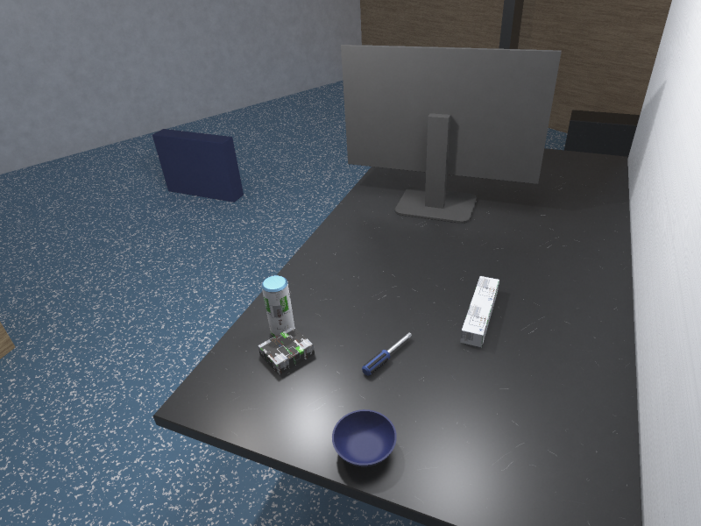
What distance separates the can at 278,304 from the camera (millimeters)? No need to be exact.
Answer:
1028 millimeters
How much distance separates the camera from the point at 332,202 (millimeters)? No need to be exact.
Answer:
2952 millimeters
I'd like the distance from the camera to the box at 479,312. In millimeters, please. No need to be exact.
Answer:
1068 millimeters
